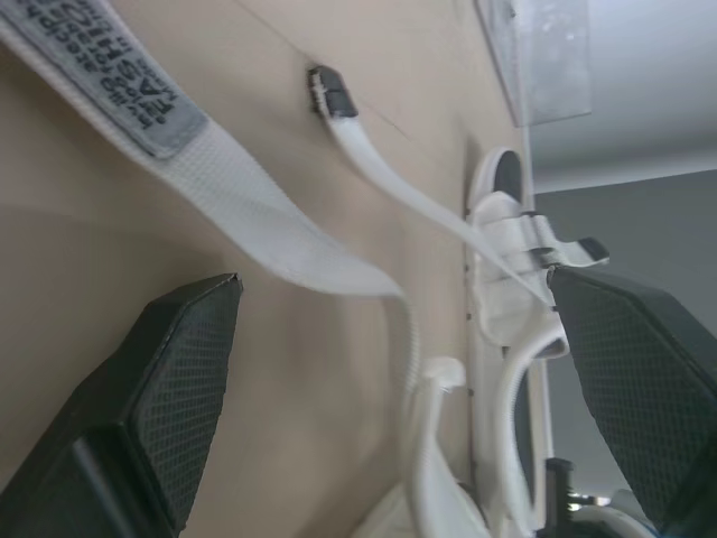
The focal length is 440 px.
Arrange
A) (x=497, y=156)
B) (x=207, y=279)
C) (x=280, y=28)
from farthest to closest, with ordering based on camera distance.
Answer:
(x=497, y=156) → (x=280, y=28) → (x=207, y=279)

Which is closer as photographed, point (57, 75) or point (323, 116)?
point (57, 75)

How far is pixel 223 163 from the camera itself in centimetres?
8.4

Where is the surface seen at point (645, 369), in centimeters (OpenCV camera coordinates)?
(4.3, 1.5, 6.8)

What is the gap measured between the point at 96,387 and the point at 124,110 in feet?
0.14

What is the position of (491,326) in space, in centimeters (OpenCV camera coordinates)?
(8.4, 3.8, 29.1)

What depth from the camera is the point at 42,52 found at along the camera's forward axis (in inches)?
2.45

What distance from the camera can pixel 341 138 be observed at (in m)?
0.15

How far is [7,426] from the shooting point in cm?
6.9

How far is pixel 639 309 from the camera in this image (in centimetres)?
7.1

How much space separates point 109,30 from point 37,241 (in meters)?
0.04

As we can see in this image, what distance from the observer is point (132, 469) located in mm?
57

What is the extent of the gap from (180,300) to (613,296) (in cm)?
7.4

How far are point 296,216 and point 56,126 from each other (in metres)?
0.05

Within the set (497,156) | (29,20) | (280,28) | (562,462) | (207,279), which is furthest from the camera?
(497,156)

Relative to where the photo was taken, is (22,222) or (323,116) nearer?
(22,222)

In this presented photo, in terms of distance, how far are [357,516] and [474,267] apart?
7.64 inches

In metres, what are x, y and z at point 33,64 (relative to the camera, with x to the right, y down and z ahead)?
(-0.047, -0.029, 0.063)

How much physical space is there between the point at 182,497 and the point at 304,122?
0.354 ft

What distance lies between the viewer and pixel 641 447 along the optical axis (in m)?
0.07

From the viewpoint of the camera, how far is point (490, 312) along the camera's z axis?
0.957 feet

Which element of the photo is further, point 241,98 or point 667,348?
point 241,98

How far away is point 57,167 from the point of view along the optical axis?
0.07m
